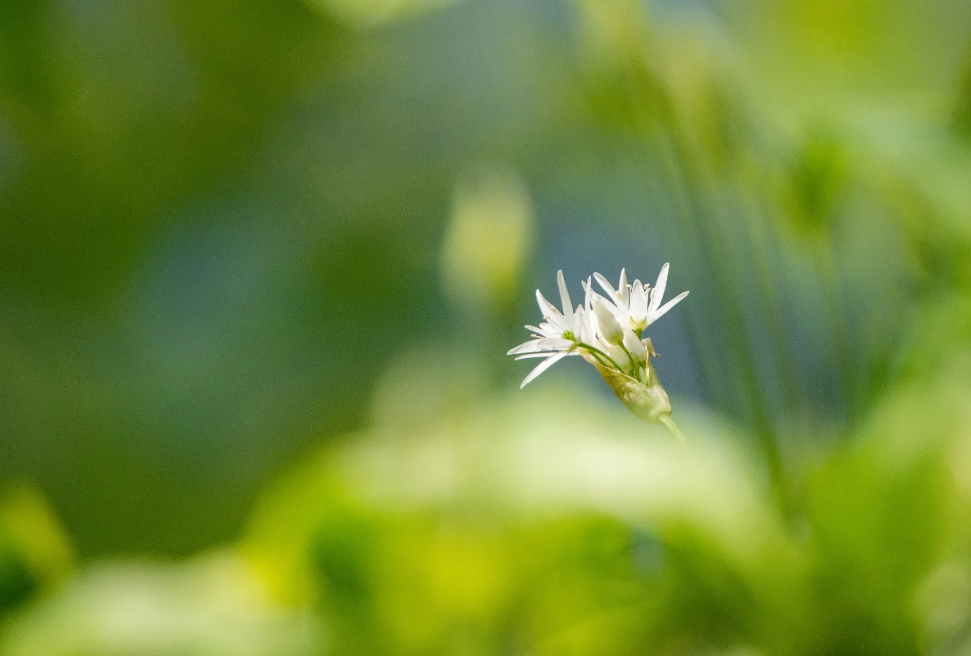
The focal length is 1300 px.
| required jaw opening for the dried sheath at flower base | 0.7 cm. |
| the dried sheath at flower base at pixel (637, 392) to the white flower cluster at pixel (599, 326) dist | 1.3 cm. |
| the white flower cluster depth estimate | 20.0 cm. |
